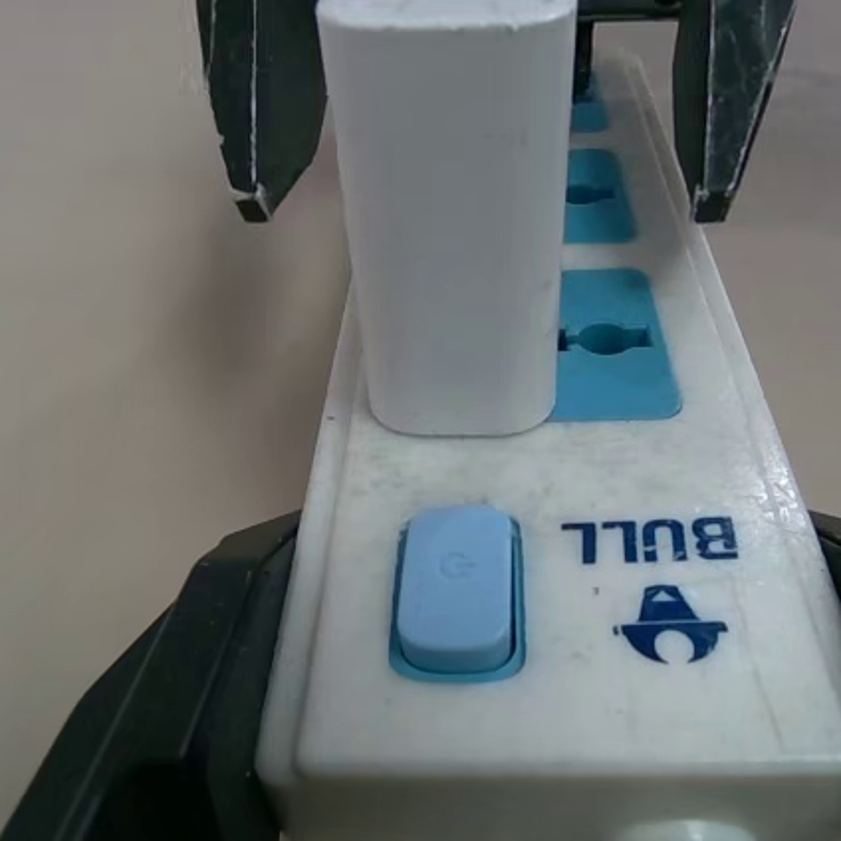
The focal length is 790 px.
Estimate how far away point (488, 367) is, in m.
0.09
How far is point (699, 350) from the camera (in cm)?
10.2
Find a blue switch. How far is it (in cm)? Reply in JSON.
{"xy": [457, 592], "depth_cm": 7.5}
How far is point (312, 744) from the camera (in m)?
0.07
